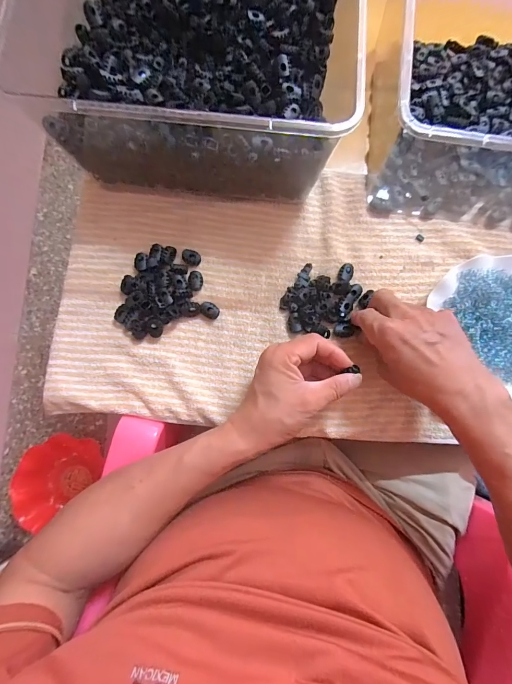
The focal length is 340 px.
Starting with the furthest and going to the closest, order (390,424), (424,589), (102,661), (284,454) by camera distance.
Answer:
(284,454)
(390,424)
(424,589)
(102,661)

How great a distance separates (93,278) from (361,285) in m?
0.314

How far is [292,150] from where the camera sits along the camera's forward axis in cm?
33.1

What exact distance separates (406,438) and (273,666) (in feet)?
0.816

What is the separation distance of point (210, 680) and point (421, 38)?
2.319ft

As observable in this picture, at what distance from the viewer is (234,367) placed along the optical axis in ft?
1.241

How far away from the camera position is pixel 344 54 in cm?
55.0

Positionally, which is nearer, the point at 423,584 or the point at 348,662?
the point at 348,662

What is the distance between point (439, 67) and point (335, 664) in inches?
24.87

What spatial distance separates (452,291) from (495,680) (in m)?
0.427

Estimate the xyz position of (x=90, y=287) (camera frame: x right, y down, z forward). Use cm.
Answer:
(-19.2, -6.2, 39.2)

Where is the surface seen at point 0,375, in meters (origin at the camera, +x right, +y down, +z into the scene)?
(-0.989, 0.131, 1.301)

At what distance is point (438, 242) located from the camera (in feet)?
1.348

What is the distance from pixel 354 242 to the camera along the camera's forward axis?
411 mm

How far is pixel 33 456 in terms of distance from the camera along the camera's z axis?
77.3cm

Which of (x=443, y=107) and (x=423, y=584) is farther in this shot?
(x=443, y=107)

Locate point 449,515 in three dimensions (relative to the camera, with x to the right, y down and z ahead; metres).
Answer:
(0.233, 0.210, 0.398)

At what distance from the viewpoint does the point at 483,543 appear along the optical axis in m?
0.400

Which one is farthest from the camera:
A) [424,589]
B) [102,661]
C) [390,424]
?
[390,424]

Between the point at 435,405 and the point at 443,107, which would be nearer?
the point at 435,405

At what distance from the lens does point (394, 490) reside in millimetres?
417

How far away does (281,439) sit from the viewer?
298 millimetres

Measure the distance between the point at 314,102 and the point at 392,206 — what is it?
0.146m
